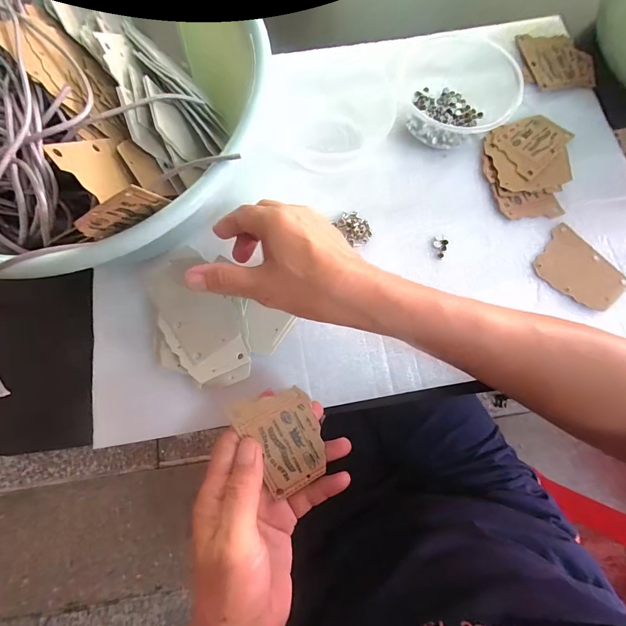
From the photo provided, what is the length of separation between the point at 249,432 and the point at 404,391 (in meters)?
0.128

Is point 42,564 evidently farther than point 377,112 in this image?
Yes

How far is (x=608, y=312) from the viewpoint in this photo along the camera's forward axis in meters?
0.305

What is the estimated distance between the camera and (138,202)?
0.708 feet

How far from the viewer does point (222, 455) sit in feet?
0.793

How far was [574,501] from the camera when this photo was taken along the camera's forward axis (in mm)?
815

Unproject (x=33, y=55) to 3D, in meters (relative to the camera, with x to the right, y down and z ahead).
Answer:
(-0.198, -0.183, 0.250)

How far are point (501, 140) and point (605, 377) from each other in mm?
252

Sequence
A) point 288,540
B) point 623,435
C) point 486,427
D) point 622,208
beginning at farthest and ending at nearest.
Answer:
point 486,427, point 622,208, point 288,540, point 623,435

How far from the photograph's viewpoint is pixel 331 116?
1.177ft

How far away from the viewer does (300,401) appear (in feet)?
0.841

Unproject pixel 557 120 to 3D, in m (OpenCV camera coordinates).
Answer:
(0.253, -0.199, 0.364)

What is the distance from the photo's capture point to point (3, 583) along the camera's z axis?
0.896 m

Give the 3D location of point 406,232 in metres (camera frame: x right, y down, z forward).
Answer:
(0.088, -0.076, 0.329)

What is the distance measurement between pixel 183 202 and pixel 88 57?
178mm

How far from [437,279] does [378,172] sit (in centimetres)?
12.1

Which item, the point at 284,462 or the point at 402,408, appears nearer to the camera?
the point at 284,462

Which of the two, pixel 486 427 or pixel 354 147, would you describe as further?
pixel 486 427

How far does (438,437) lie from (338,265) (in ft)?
1.024

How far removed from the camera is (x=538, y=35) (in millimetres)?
385

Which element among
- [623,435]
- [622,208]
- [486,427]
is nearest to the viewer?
[623,435]

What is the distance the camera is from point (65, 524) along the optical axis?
935 millimetres

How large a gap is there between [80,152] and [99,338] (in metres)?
0.149
